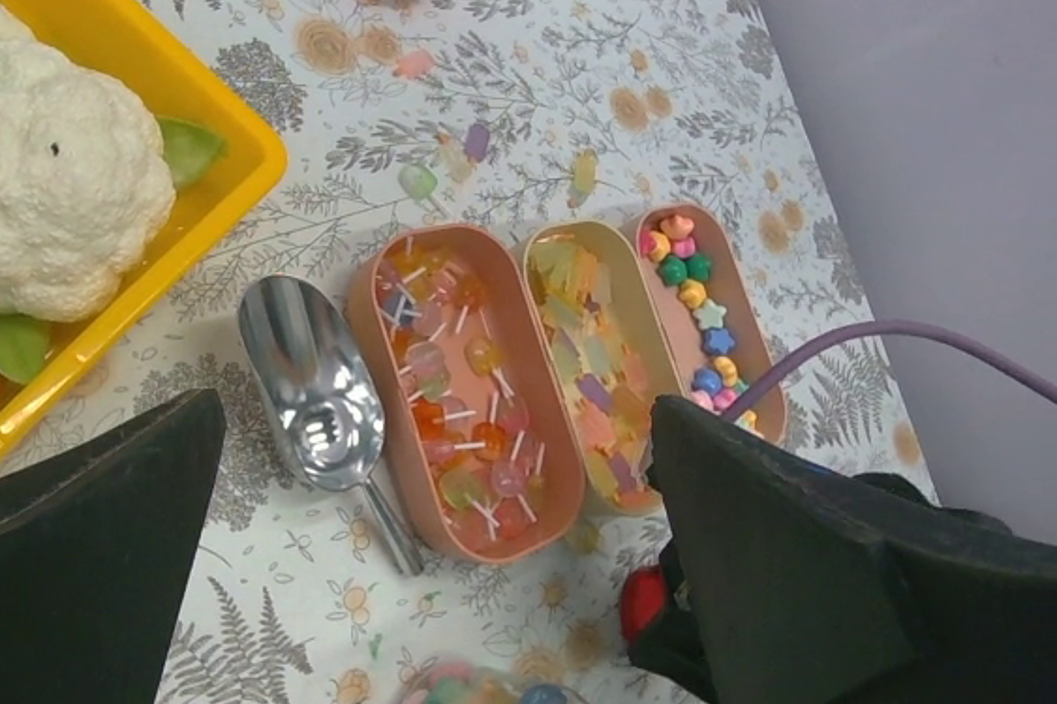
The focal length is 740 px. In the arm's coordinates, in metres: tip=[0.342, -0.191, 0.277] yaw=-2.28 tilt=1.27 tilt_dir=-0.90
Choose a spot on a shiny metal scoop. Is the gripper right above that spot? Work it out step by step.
Shiny metal scoop: at (325, 412)
Spot straight below the gripper: (169, 508)
Error right in the image ≈ 0.058 m
Error up in the image ≈ 0.046 m
Image right, in the arm's axes = (cos(yaw), sin(yaw)) = (cos(-2.28), sin(-2.28)) = (-0.651, -0.759)
Image up, in the arm's axes = (-sin(yaw), cos(yaw)) = (0.759, -0.651)
Move = error right × image right + error up × image up = 0.058 × (-0.651, -0.759) + 0.046 × (0.759, -0.651) = (-0.003, -0.074) m
Goal = tip + move = (0.342, -0.191) + (-0.003, -0.074) = (0.339, -0.265) m
Distance to move = √((-0.003)² + (-0.074)²) = 0.074 m
Lined up (within 0.02 m)? 0.074 ≥ 0.02, so no
